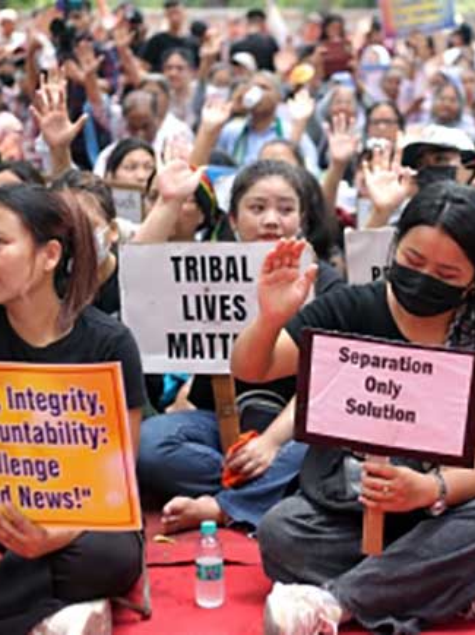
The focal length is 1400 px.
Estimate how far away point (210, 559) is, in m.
4.309
